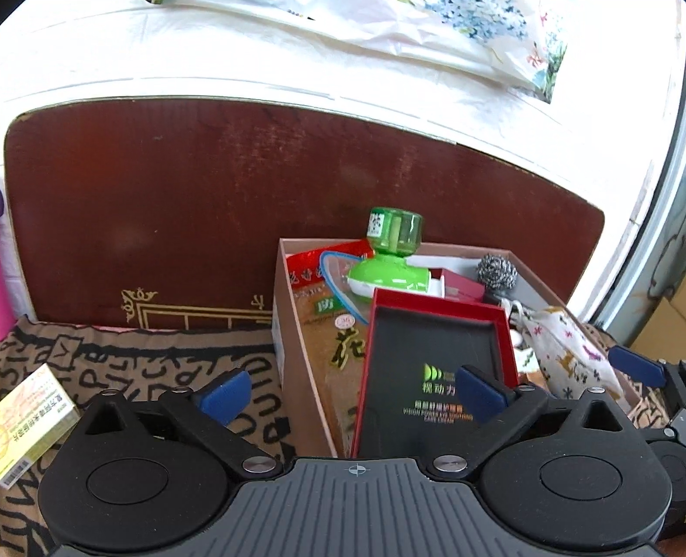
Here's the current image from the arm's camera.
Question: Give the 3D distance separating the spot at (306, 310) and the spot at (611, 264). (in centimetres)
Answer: roughly 73.0 centimetres

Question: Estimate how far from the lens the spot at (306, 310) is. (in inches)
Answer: roughly 11.0 inches

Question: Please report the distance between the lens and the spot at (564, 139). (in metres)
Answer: roughly 0.372 metres

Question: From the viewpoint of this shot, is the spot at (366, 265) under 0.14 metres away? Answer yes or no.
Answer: no

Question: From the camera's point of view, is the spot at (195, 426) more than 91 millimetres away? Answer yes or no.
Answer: no

